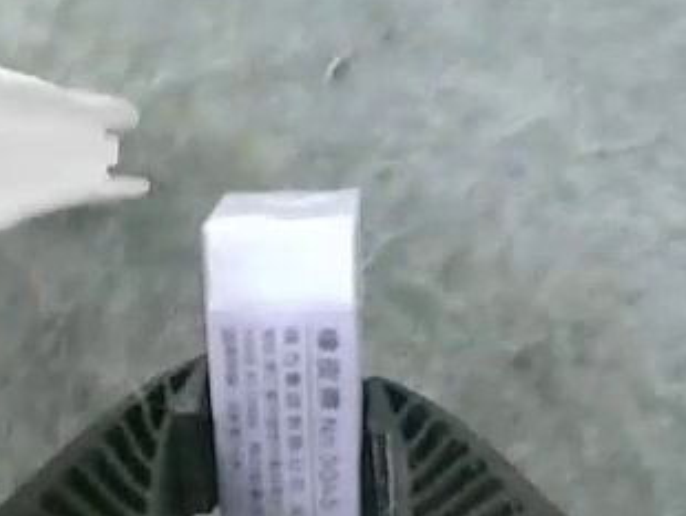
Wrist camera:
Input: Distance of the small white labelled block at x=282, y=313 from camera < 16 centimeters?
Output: Yes
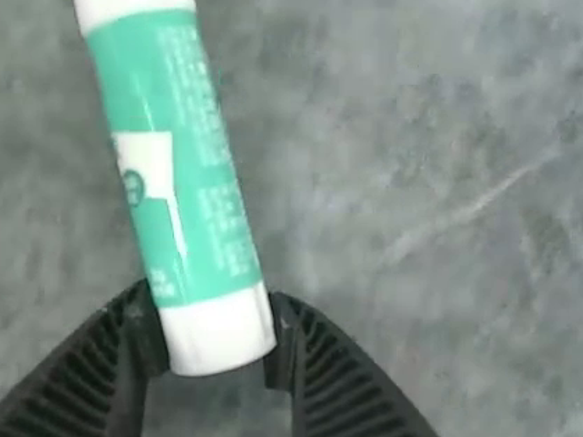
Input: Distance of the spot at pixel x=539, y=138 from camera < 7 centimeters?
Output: No
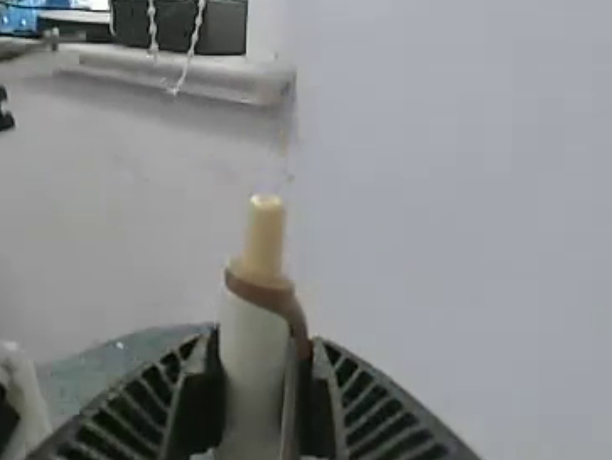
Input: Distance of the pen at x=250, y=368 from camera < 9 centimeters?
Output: No
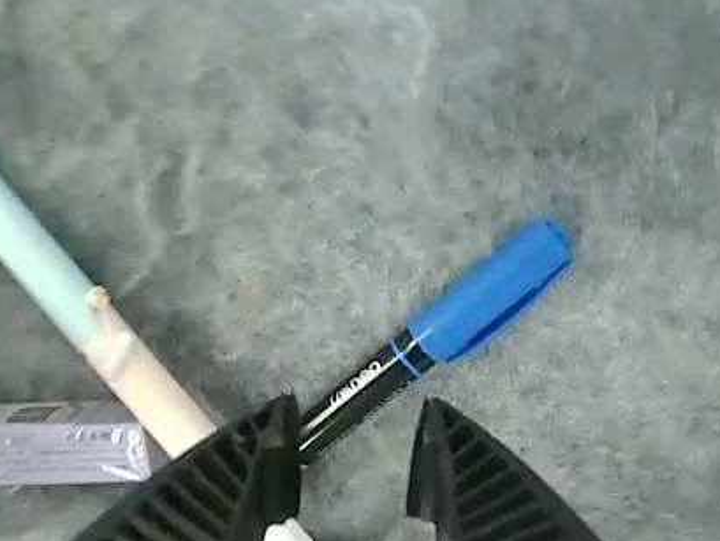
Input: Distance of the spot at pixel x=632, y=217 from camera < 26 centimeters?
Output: Yes
